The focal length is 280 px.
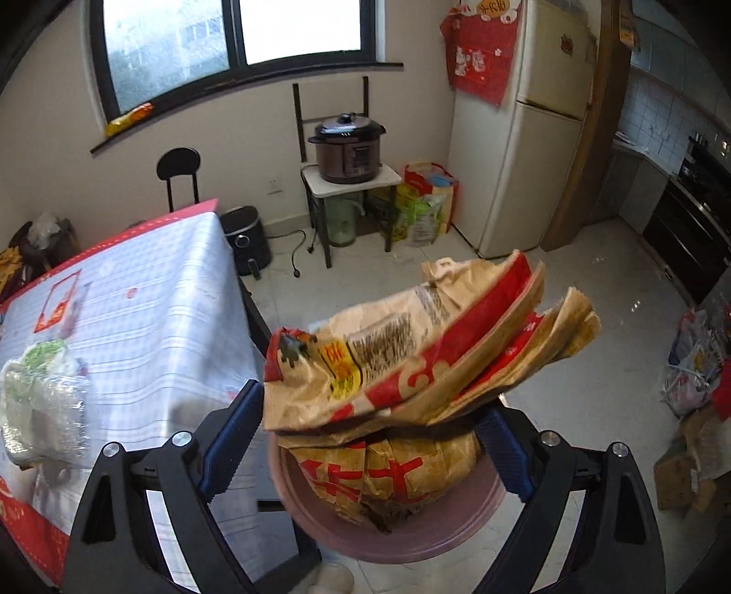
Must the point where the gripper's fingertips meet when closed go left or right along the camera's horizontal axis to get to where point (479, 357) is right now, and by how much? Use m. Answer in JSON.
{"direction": "right", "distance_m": 0.032}

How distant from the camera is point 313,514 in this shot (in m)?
0.219

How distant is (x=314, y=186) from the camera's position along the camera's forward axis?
43.35 inches

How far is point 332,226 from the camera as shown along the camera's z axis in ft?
4.564

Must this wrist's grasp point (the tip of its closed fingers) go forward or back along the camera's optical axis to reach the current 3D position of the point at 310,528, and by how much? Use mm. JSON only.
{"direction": "forward", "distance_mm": 69}

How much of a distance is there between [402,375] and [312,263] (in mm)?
1396

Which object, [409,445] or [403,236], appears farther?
[403,236]

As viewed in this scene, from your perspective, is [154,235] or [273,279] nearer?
[154,235]

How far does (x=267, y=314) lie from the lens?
4.052 feet

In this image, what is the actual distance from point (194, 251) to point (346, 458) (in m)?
0.417

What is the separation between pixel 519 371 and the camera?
7.3 centimetres

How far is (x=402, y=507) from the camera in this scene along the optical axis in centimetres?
9.8

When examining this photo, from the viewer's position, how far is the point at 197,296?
0.320 metres

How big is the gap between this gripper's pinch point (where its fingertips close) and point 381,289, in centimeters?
119.0

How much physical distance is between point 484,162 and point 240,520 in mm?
1449

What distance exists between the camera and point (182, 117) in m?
0.867

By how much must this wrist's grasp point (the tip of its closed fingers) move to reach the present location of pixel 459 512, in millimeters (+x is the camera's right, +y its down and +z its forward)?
(104, 191, 103)

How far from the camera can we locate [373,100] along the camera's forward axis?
3.766 ft

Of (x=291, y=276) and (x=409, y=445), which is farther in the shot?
(x=291, y=276)

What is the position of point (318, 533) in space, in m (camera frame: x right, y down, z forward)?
(-0.042, 0.214, 0.195)

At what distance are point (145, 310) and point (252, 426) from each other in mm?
370

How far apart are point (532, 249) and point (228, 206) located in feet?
5.871

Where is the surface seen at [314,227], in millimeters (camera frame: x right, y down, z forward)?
(-287, -449, 1592)

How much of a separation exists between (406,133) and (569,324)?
5.214 feet

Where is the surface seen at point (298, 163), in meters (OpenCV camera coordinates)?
(-0.340, -0.730, 1.306)

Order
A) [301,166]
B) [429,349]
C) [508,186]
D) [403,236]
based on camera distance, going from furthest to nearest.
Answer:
[403,236]
[301,166]
[508,186]
[429,349]

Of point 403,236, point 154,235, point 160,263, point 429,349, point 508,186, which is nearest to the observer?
point 429,349
